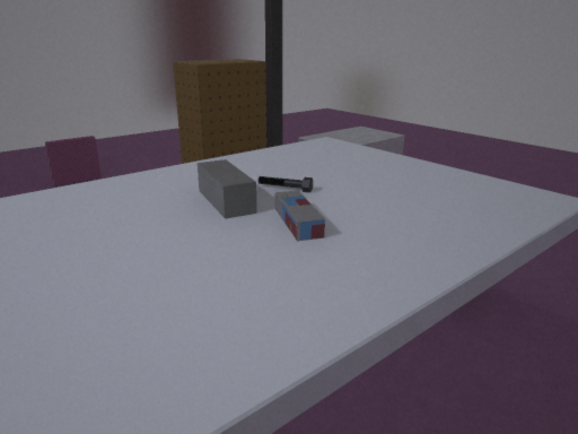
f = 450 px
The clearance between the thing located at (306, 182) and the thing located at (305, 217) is 5 cm.
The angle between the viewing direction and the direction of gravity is 67°.
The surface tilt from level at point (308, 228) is 90°.
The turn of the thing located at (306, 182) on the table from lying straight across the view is 17°.
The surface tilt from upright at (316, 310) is 90°.
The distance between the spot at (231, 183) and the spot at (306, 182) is 13 cm.
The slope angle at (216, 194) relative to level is 90°.
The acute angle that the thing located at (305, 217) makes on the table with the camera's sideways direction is 74°.
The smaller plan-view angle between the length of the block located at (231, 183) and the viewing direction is 26°.
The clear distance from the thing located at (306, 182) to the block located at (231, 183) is 4 cm.
